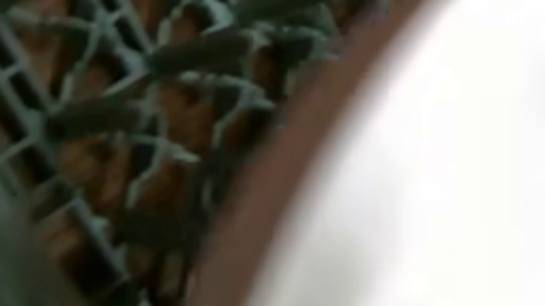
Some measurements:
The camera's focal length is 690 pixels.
Question: Can you see whether point (535, 62) or point (176, 174) is farther from the camera?
Answer: point (176, 174)

Question: If I'm looking through this camera, how far away is point (489, 125) in centimetres? Number only.
Answer: 14.0

Question: Tell me by how much point (5, 138) is farther from the camera than point (360, 294). (in centimetres) Number only.
Answer: 15.7

Question: If I'm looking through this camera, how far away is point (438, 129) in centimetres? Number only.
Answer: 12.9

Question: Is point (497, 271) nearer than 40 cm to the camera or not?
Answer: Yes

Question: How far are point (489, 125) and point (176, 174) from each other in centimetres? Number only.
Answer: 20.6

